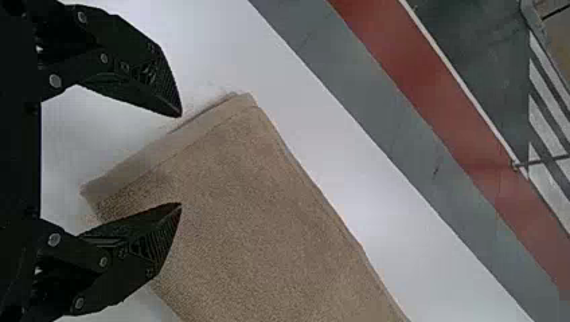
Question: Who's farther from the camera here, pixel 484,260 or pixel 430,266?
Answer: pixel 484,260

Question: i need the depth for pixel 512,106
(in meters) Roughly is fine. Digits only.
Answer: 3.3

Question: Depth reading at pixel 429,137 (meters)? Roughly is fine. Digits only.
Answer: 2.1

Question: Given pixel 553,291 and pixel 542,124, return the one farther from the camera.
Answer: pixel 542,124

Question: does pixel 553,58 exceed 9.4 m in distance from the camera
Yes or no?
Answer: no

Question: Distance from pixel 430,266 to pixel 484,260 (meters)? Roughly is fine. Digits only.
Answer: 2.1

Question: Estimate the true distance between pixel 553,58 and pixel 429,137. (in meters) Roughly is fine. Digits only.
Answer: 5.3

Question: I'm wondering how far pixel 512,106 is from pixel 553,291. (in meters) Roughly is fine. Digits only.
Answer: 2.0

